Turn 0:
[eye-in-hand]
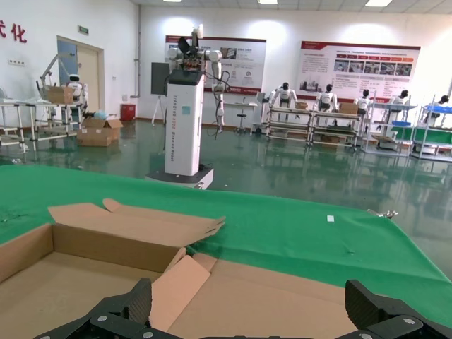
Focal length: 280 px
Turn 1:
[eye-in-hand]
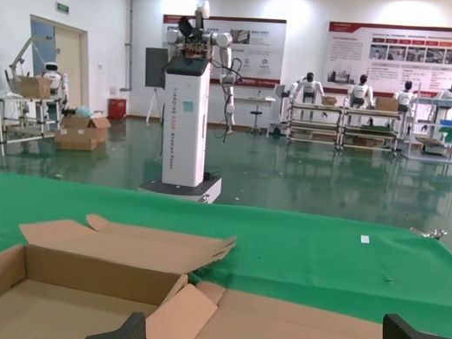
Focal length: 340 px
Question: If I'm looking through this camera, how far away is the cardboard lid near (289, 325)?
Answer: The camera is separated from the cardboard lid near (289, 325) by 0.41 m.

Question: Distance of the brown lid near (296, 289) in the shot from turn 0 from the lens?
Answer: The brown lid near (296, 289) in the shot from turn 0 lies at roughly 0.42 m from the camera.

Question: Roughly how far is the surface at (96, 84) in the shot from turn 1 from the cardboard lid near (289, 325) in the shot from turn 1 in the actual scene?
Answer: Between the surface at (96, 84) in the shot from turn 1 and the cardboard lid near (289, 325) in the shot from turn 1, the distance is 7.03 m.

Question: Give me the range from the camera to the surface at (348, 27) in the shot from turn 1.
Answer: The range from the camera to the surface at (348, 27) in the shot from turn 1 is 6.18 m.

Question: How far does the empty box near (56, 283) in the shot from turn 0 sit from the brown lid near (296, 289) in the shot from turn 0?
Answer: The segment joining the brown lid near (296, 289) in the shot from turn 0 and the empty box near (56, 283) in the shot from turn 0 has a length of 0.36 m.

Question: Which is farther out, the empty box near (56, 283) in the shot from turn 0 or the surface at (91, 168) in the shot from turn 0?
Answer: When the empty box near (56, 283) in the shot from turn 0 and the surface at (91, 168) in the shot from turn 0 are compared by camera distance, the farther is the surface at (91, 168) in the shot from turn 0.

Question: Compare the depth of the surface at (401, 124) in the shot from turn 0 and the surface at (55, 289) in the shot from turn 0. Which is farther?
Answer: For the surface at (401, 124) in the shot from turn 0 versus the surface at (55, 289) in the shot from turn 0, the deeper object is the surface at (401, 124) in the shot from turn 0.

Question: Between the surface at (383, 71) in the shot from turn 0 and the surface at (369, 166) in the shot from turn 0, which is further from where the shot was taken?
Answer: Measured from the camera, the farther of the surface at (369, 166) in the shot from turn 0 and the surface at (383, 71) in the shot from turn 0 is the surface at (383, 71) in the shot from turn 0.

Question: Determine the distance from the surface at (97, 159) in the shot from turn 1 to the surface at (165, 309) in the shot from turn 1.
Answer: Measured in 3D, the distance from the surface at (97, 159) in the shot from turn 1 to the surface at (165, 309) in the shot from turn 1 is 4.37 m.

